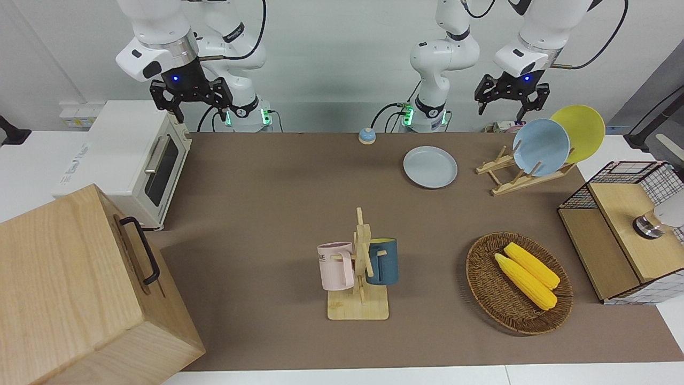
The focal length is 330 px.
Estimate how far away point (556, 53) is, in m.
0.630
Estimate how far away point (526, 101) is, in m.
0.754
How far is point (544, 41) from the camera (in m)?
0.611
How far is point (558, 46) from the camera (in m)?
0.614
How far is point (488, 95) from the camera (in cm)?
79.3
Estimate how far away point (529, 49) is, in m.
0.632
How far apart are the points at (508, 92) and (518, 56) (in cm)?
11.7
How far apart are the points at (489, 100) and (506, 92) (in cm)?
4.5
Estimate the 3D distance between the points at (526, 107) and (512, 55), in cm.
17.9
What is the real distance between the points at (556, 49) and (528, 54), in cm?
4.7
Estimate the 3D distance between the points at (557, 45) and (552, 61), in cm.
3.9
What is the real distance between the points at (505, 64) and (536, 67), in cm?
6.2
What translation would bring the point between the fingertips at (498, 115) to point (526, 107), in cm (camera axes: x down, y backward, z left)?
-0.6, 5.3, -3.9
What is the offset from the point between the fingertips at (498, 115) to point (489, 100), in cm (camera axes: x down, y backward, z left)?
-2.4, 4.5, 4.5
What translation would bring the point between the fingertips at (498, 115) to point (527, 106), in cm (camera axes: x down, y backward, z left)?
-0.7, 5.5, -4.2
